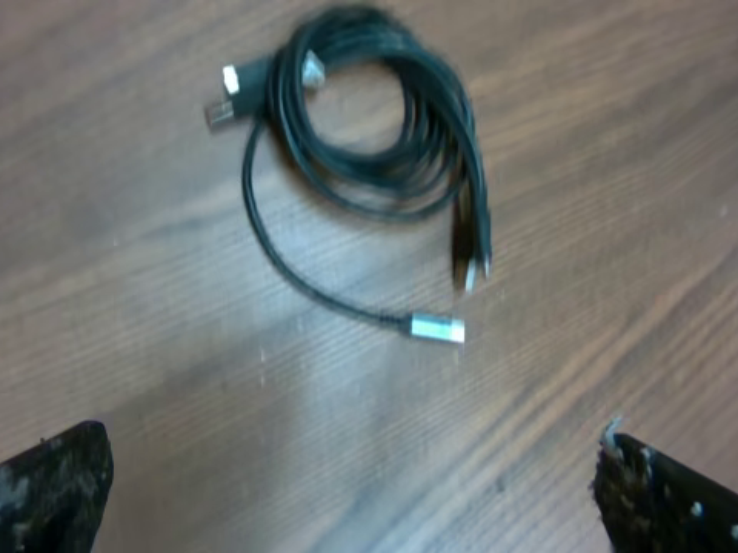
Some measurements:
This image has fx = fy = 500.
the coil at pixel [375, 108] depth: 11 inches
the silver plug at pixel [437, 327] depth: 10 inches
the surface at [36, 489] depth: 3 inches
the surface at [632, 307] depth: 11 inches
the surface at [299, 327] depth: 10 inches
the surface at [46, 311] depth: 9 inches
